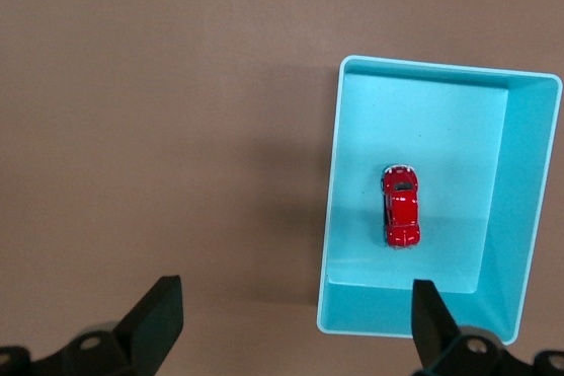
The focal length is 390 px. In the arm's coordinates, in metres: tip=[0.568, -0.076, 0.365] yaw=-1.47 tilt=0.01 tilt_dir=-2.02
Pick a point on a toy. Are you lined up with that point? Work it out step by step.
Toy: at (399, 182)
Where the gripper would land: (313, 157)
Gap right in the picture ≈ 0.110 m
Gap up in the picture ≈ -0.029 m
Picture right, in the arm's axes = (cos(yaw), sin(yaw)) = (cos(-1.47), sin(-1.47)) = (0.101, -0.995)
Picture up, in the arm's axes = (-sin(yaw), cos(yaw)) = (0.995, 0.101)
Move = gap right · picture right + gap up · picture up = 0.110 · (0.101, -0.995) + (-0.029) · (0.995, 0.101) = (-0.018, -0.112) m
New position = tip + move = (0.568, -0.076) + (-0.018, -0.112) = (0.550, -0.188) m
Length of the move = √((-0.018)² + (-0.112)²) = 0.113 m
Lined up (within 0.02 m)? 0.113 ≥ 0.02, so no
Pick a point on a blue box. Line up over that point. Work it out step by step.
Blue box: at (473, 129)
Where the gripper would land: (313, 157)
Gap right in the picture ≈ 0.216 m
Gap up in the picture ≈ 0.036 m
Picture right, in the arm's axes = (cos(yaw), sin(yaw)) = (cos(-1.47), sin(-1.47)) = (0.101, -0.995)
Picture up, in the arm's axes = (-sin(yaw), cos(yaw)) = (0.995, 0.101)
Move = gap right · picture right + gap up · picture up = 0.216 · (0.101, -0.995) + 0.036 · (0.995, 0.101) = (0.058, -0.211) m
New position = tip + move = (0.568, -0.076) + (0.058, -0.211) = (0.626, -0.287) m
Length of the move = √(0.058² + (-0.211)²) = 0.219 m
Already lined up (within 0.02 m)? 0.219 ≥ 0.02, so no
